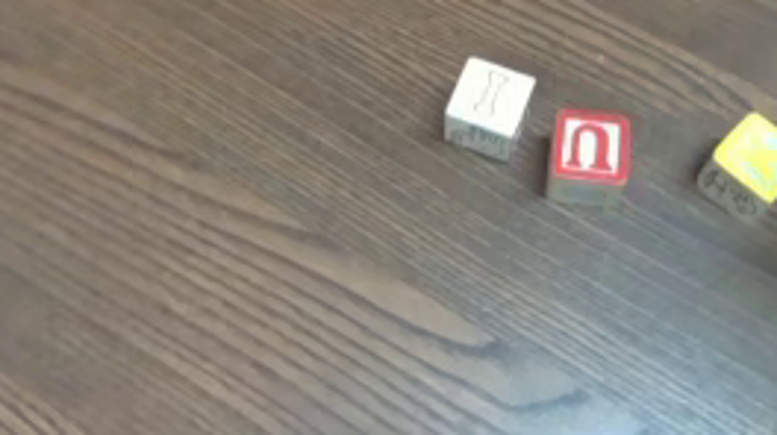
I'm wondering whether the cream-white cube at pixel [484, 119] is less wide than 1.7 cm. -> no
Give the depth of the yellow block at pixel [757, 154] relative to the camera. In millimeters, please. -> 386 mm
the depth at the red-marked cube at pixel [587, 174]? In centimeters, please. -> 38.6 cm
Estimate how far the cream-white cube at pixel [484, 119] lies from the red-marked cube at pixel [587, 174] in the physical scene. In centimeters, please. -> 4.8 cm
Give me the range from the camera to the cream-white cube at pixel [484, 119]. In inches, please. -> 15.6 in
